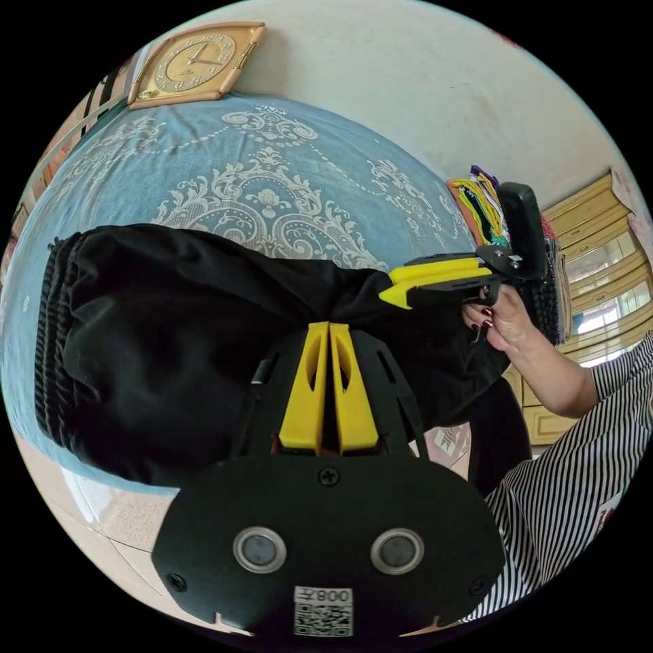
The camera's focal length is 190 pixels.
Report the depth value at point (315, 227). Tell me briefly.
0.374 m, roughly.
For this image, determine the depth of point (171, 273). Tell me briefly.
It's about 0.201 m away.
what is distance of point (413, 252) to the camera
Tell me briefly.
It's about 0.515 m away.
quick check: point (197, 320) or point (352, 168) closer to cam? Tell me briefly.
The nearer one is point (197, 320).
